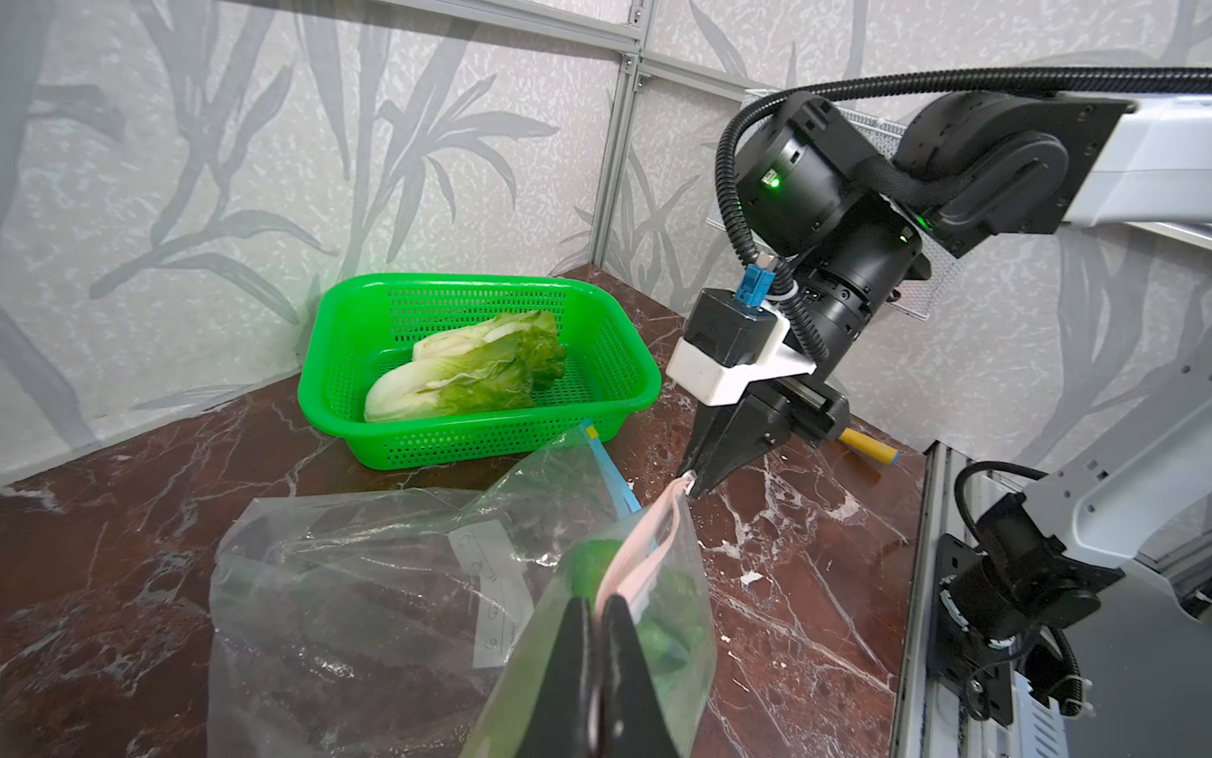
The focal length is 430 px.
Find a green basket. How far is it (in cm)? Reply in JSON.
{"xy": [380, 311], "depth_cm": 55.8}
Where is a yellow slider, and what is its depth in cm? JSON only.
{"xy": [868, 446], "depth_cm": 62.9}
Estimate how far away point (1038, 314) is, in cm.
58.1
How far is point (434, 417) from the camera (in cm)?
42.5
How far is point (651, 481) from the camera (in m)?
0.52
